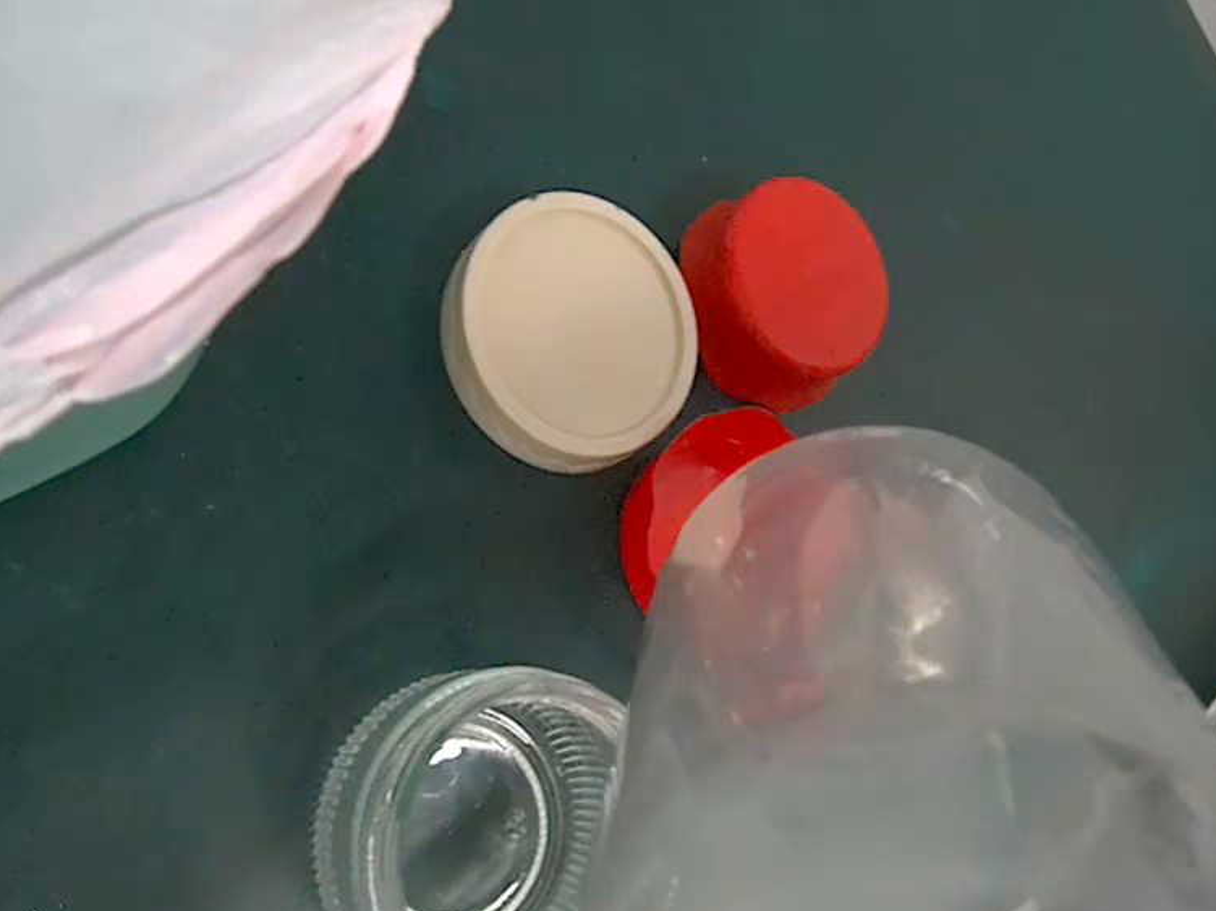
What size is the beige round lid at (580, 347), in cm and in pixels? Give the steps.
Actual size ≈ 7.7 cm
Edge pixels: (483, 233), (657, 436)
Apparent size = √((657 - 483)² + (436 - 233)²) = 267 px
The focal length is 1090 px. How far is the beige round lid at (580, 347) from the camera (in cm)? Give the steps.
Distance from the camera = focal length · actual size / apparent size = 1090 · 7.7 / 267 = 31.4 cm
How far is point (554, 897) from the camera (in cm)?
31.3
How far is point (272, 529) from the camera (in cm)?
29.9
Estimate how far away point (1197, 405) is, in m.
0.47
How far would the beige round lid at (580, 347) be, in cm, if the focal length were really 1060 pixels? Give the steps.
Distance from the camera = focal length · actual size / apparent size = 1060 · 7.7 / 267 = 30.6 cm
